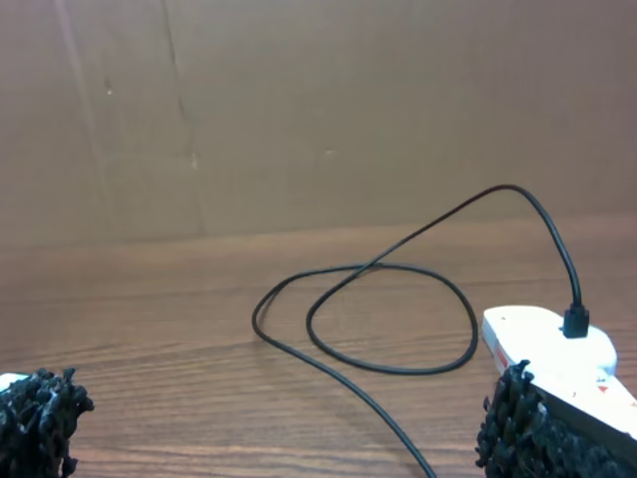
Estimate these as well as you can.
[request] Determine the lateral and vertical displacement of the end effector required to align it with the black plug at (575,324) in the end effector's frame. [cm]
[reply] right by 19.4 centimeters / down by 10.1 centimeters
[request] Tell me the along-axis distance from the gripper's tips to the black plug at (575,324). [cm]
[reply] 16.6 centimeters
